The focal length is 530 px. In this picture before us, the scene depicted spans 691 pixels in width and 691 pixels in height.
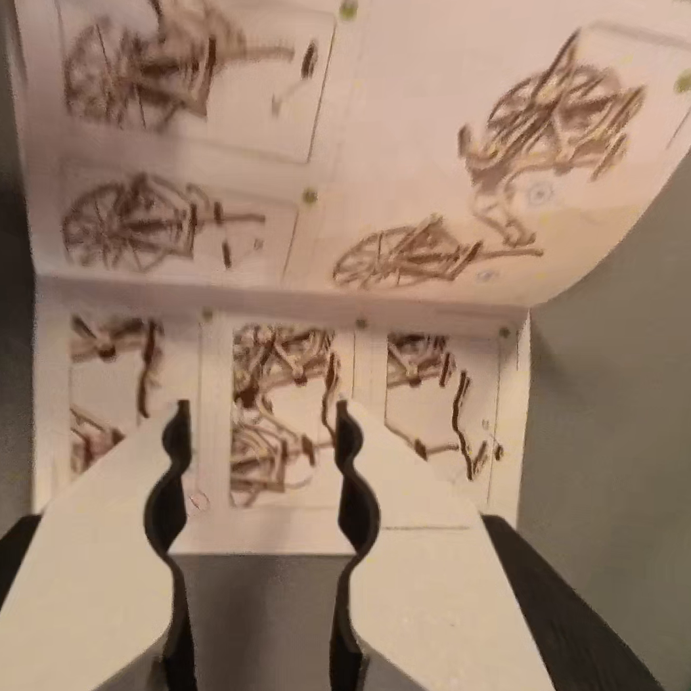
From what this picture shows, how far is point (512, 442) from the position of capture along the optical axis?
0.195 m

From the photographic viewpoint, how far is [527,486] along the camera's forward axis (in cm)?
19.5

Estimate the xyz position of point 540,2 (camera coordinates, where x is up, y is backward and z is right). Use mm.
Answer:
(65, -130, 36)

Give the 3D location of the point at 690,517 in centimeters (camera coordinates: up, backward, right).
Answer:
(-6.8, -21.1, 12.7)

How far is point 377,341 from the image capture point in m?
0.186

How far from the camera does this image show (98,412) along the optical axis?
0.517ft

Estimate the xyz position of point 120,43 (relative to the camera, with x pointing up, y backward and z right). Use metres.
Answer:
(0.066, -0.131, -0.053)

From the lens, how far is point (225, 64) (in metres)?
0.128

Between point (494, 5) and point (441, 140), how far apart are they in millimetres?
25

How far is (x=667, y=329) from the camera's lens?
217 millimetres

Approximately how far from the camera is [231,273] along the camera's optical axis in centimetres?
16.8

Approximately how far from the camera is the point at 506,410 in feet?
0.643

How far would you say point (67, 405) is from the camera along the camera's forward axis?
0.509 feet
